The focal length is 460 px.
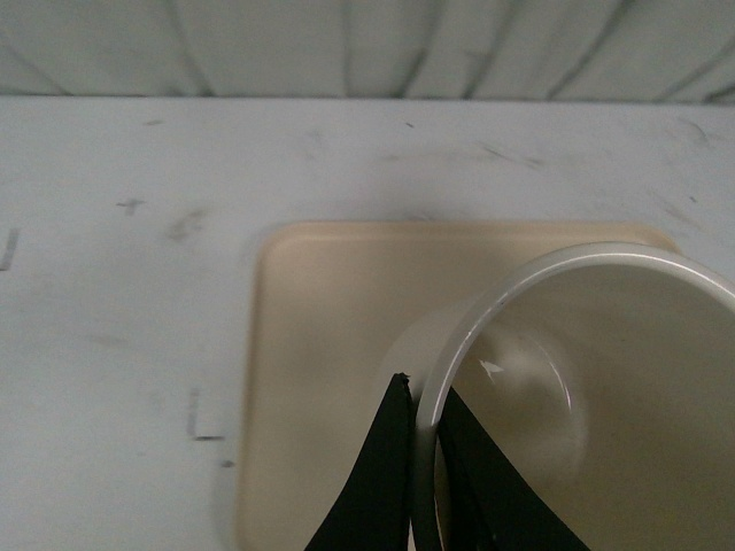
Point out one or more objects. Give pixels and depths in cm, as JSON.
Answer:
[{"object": "mug", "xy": [574, 390], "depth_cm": 16.1}]

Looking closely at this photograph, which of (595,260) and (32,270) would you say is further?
(32,270)

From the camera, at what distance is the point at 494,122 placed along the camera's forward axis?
38.2 cm

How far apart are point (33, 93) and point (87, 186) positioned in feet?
0.360

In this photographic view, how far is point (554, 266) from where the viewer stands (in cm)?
8.6

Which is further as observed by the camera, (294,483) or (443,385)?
(294,483)

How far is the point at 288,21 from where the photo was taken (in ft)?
0.982

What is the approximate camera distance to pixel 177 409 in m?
0.269

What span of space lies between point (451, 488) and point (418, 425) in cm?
1.2

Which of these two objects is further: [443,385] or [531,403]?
[531,403]

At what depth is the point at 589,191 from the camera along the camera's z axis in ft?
1.157

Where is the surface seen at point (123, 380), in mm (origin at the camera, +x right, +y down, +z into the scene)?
(-148, 60, 276)

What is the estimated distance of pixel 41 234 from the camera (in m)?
0.321

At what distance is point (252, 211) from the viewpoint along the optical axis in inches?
13.16

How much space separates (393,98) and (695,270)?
13.25 inches

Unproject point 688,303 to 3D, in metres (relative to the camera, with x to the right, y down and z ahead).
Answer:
(0.068, 0.005, 0.096)

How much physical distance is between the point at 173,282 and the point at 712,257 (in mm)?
380

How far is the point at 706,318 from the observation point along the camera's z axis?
0.097 metres
